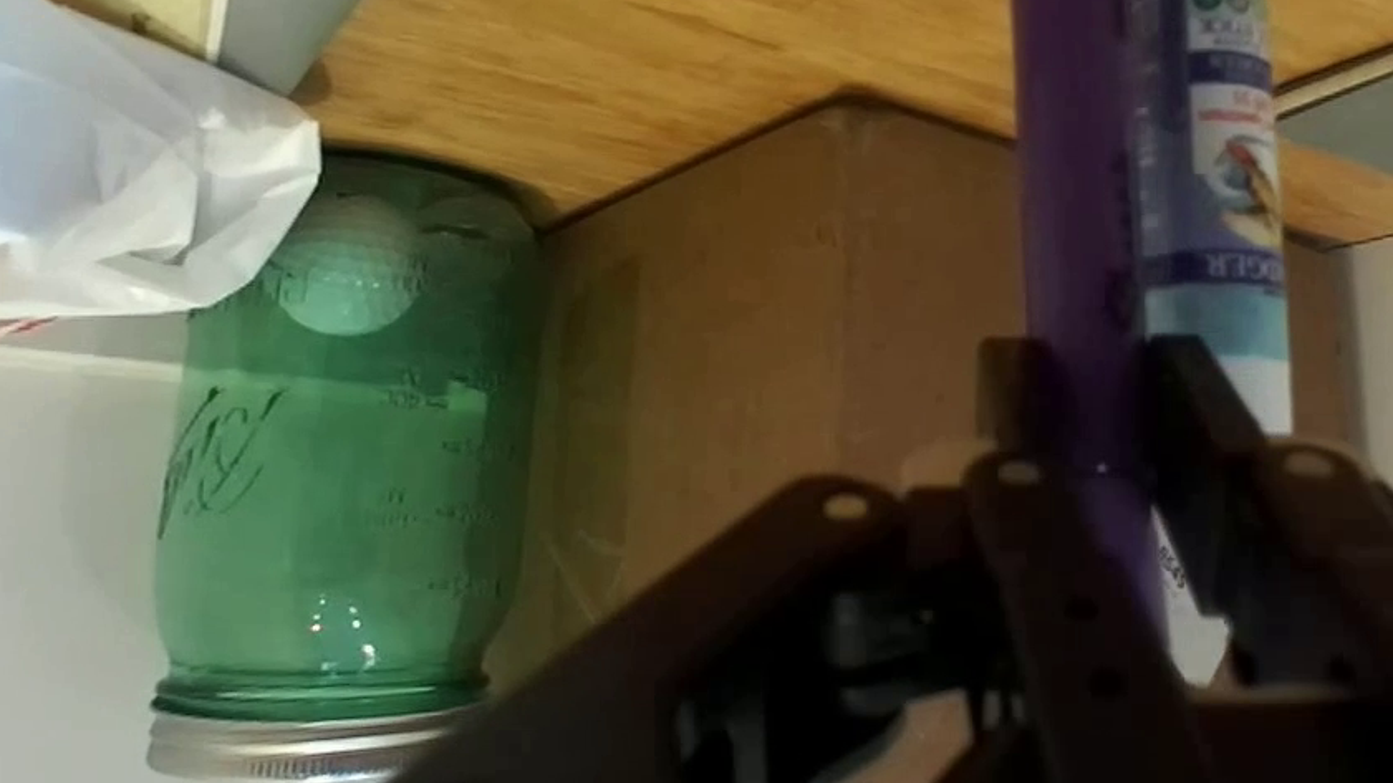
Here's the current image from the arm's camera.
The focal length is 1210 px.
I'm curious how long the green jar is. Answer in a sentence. The length of the green jar is about 16.4 cm.
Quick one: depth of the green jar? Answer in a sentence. The green jar appears at a camera distance of 32.6 cm.
